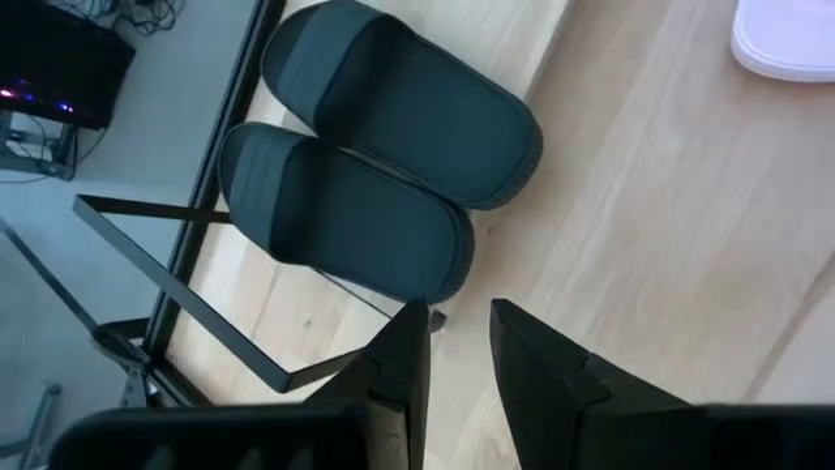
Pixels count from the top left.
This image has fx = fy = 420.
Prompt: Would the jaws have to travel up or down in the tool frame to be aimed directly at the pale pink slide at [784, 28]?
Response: up

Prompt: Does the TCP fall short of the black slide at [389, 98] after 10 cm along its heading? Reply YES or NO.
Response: YES.

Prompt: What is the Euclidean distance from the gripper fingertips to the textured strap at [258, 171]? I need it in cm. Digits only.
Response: 23.7

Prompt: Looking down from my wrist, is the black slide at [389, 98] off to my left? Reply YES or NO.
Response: YES.

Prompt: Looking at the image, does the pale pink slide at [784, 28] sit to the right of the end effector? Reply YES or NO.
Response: YES.

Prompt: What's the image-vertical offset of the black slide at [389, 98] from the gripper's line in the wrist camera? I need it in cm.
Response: up 4.7

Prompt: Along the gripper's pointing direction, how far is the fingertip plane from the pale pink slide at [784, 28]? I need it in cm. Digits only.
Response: 16.4

